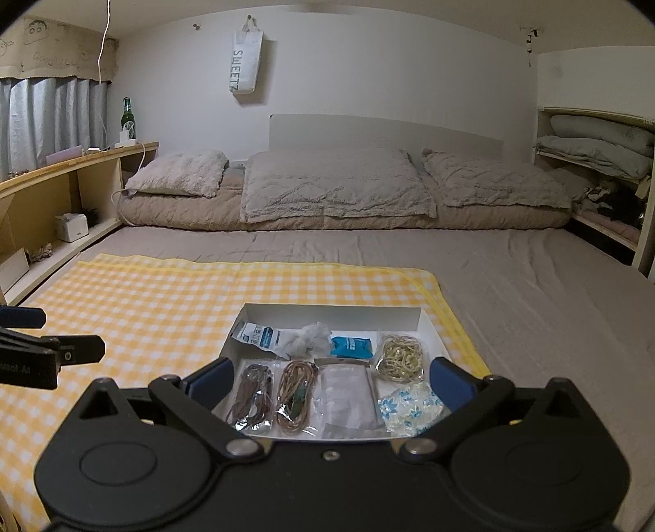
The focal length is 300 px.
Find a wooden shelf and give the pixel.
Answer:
(62, 180)

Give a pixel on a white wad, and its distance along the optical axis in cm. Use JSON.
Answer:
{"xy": [305, 342], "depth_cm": 45.9}

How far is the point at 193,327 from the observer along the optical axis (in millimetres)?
523

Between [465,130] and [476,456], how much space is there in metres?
1.577

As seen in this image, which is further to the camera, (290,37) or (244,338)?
(290,37)

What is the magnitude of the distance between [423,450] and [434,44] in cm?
159.8

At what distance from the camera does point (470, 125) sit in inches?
49.27

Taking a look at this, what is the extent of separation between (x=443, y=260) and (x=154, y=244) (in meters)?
0.889

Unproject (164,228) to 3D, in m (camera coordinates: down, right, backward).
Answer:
(-0.202, -0.618, -0.969)

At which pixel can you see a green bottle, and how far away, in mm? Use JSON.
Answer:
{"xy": [128, 115], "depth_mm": 1032}

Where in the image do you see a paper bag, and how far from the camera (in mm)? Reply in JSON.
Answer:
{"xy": [246, 61], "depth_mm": 972}

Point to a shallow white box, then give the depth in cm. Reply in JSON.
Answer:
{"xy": [340, 316], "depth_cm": 52.5}

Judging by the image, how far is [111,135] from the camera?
110.5cm

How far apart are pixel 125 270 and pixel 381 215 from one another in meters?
0.835

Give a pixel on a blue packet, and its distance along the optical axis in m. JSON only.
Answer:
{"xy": [352, 346], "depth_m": 0.463}

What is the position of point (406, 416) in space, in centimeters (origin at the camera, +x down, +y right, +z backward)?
(15.5, 8.5, -32.7)

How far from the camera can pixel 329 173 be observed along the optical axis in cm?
108.2

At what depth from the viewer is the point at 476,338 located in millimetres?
519

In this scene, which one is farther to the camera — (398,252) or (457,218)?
(457,218)

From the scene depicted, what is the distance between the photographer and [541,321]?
55.2 cm

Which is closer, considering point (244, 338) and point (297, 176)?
point (244, 338)

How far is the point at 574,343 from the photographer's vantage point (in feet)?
1.563

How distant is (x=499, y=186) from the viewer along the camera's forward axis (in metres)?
1.081
